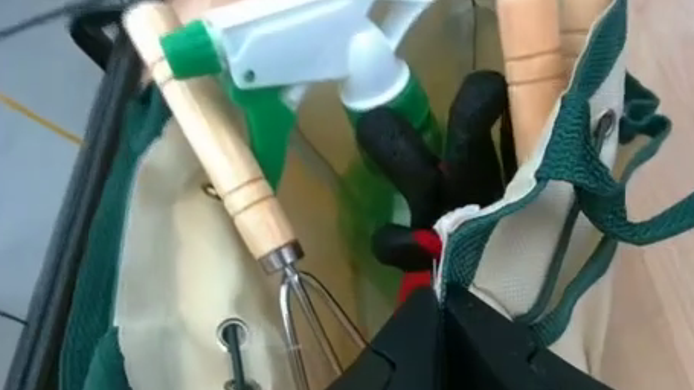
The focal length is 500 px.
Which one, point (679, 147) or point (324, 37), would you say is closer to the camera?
point (324, 37)

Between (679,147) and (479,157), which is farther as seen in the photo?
(679,147)

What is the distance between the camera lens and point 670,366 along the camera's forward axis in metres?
0.198

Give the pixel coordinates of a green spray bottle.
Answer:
(336, 51)

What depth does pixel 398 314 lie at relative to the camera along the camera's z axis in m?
0.087

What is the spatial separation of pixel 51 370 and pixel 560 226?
0.324 meters

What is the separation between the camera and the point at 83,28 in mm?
497

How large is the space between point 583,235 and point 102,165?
14.70 inches

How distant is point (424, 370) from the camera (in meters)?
0.066

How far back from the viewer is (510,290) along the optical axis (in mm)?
107

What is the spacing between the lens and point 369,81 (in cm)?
14.5

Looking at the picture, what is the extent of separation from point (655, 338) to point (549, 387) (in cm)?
18.8

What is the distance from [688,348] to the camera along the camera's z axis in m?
0.199

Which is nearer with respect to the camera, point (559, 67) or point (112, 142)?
point (559, 67)

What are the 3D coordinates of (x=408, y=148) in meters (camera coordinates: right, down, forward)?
(0.018, -0.014, 0.145)

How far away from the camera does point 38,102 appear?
7.422 feet

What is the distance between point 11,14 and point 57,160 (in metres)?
1.357

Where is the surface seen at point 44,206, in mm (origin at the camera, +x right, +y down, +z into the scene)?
(-1092, 44, 1871)
